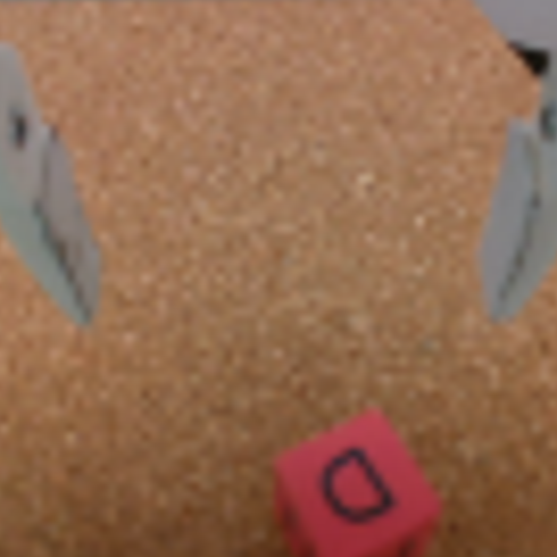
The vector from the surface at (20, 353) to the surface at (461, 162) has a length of 0.185 meters.
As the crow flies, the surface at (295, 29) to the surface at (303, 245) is 0.125 meters.
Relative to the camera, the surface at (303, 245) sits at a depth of 0.327 meters.
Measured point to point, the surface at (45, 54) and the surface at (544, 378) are 0.248 meters apart.
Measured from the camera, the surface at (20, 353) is 0.296 meters away.
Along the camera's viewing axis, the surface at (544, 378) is 0.295 meters out.
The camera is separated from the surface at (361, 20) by 0.405 meters.
